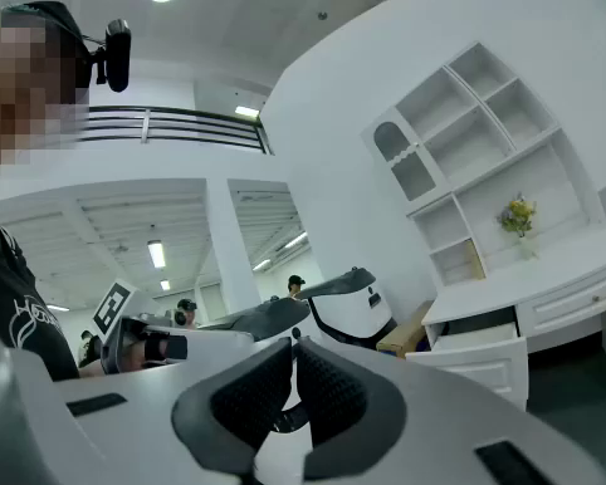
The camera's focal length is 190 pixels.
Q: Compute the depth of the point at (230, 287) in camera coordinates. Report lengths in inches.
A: 58.9
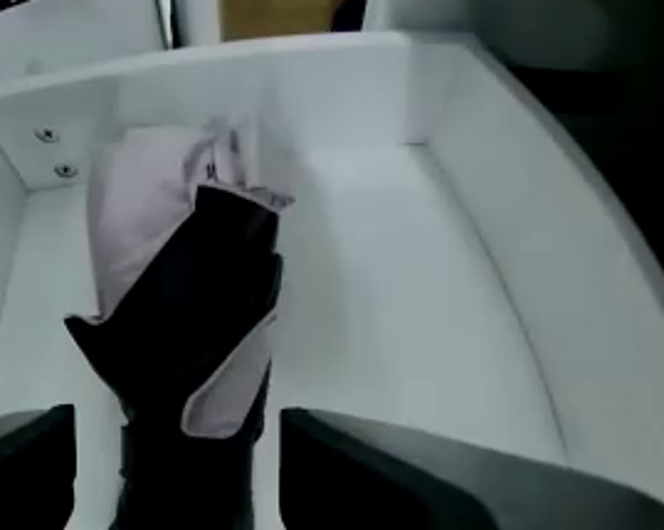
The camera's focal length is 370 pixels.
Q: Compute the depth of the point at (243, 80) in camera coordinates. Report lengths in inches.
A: 7.2
